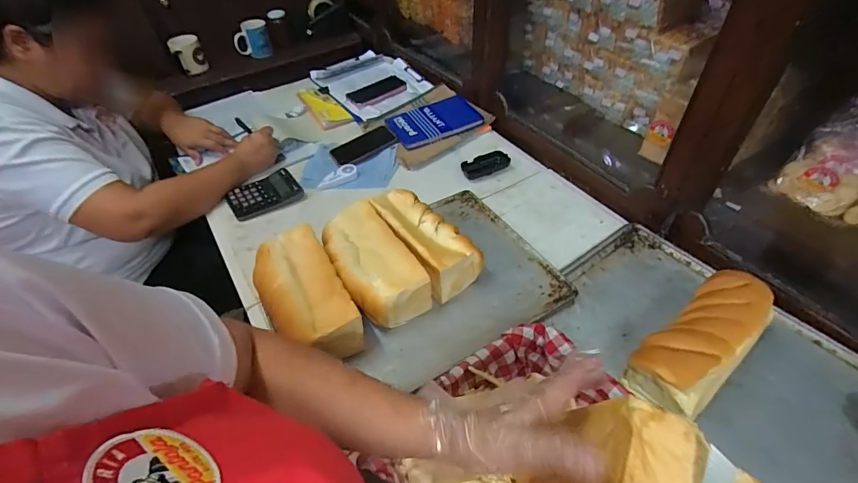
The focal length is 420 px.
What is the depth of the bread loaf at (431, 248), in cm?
73.8
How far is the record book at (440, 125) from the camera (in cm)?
104.4
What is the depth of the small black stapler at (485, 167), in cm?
93.8
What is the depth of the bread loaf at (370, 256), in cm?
69.4
